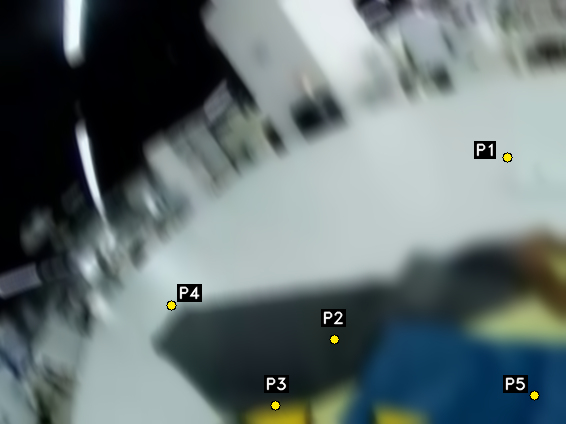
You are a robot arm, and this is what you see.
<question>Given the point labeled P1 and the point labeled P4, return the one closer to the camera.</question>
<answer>point labeled P1</answer>
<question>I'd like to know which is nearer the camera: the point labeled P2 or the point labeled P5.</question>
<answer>point labeled P5</answer>
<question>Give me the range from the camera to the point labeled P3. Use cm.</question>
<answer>17</answer>
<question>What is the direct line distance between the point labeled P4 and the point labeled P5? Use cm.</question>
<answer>53</answer>
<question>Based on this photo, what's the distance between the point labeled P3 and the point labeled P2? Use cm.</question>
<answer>6</answer>
